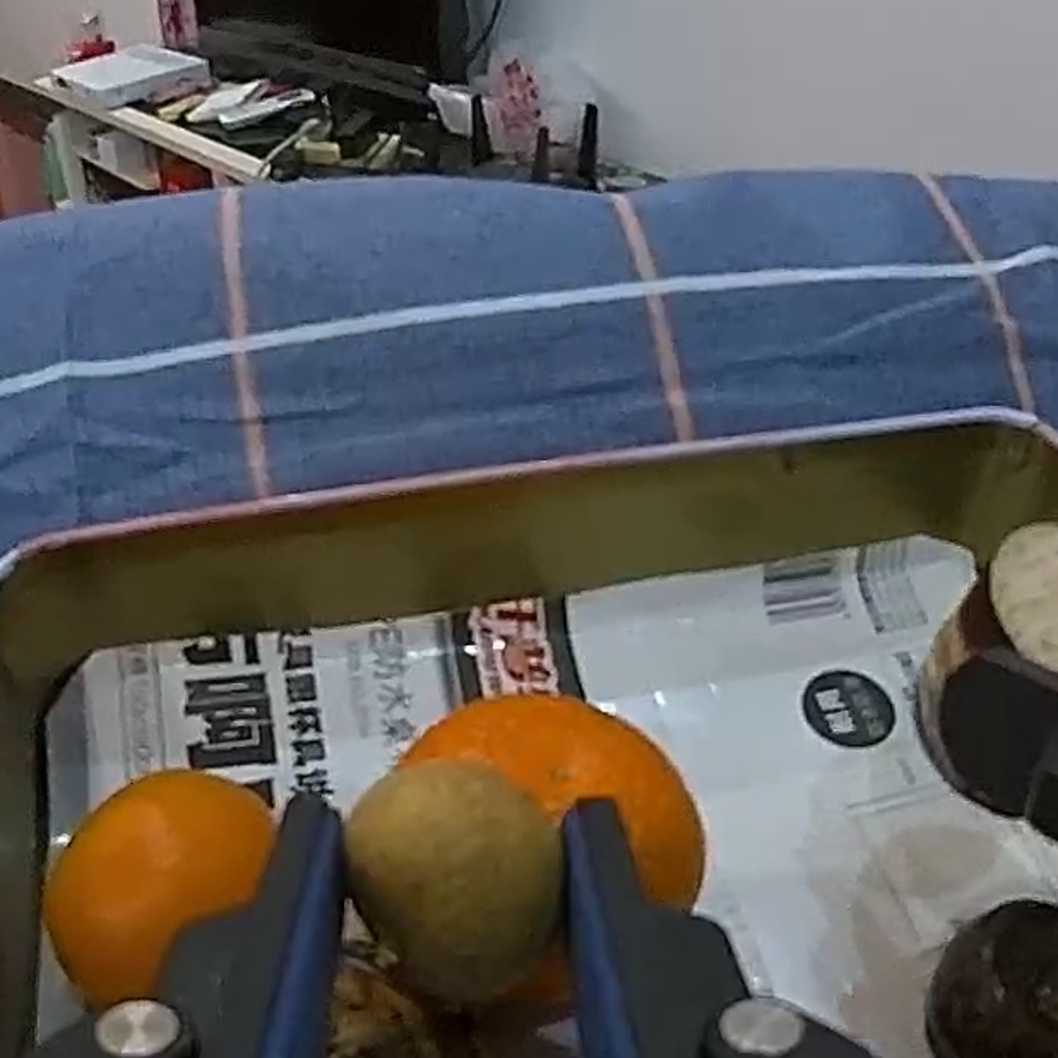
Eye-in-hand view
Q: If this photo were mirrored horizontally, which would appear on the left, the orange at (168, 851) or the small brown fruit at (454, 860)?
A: the small brown fruit
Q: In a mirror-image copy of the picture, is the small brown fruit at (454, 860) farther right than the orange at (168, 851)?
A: no
